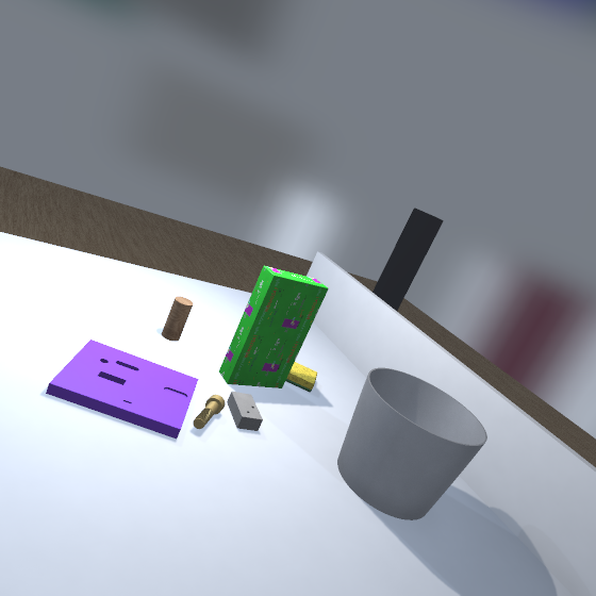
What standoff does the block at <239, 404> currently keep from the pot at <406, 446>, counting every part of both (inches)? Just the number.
6.0
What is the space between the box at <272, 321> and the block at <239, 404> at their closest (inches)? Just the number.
2.6
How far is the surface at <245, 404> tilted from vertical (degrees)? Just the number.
90
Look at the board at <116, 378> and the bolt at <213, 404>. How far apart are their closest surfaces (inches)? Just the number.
0.6
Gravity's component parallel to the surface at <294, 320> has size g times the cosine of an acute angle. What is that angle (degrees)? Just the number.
0
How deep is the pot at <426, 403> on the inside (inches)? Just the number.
6.6
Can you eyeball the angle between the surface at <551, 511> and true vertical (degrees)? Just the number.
0
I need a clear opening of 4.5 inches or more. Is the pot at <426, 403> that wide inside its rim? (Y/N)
Y
